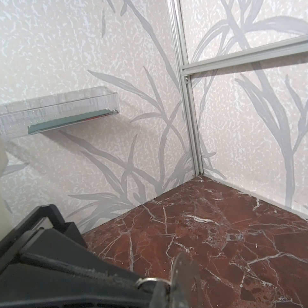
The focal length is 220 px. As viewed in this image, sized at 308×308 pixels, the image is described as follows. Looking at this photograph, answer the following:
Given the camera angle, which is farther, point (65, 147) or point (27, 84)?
point (65, 147)

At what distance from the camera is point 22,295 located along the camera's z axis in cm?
9.6

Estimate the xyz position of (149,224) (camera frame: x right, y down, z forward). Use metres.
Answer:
(-0.013, 0.205, 0.662)

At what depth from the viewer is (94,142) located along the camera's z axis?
29.24 inches

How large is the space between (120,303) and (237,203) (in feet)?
2.050

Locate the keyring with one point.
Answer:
[185,270]

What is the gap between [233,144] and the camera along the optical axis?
73.5cm

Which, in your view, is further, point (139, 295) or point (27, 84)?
point (27, 84)

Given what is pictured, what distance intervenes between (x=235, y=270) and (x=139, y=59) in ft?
2.178

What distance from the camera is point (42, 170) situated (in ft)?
2.253

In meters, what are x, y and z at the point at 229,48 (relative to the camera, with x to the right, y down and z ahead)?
(0.221, -0.284, 0.637)

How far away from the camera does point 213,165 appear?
0.859 m

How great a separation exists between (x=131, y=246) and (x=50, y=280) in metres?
0.521

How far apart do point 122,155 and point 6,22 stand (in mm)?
460

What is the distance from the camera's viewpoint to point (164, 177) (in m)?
0.886

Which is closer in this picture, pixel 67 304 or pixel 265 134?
pixel 67 304

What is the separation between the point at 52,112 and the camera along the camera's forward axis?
0.603 meters

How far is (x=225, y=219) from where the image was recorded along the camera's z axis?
0.596 m
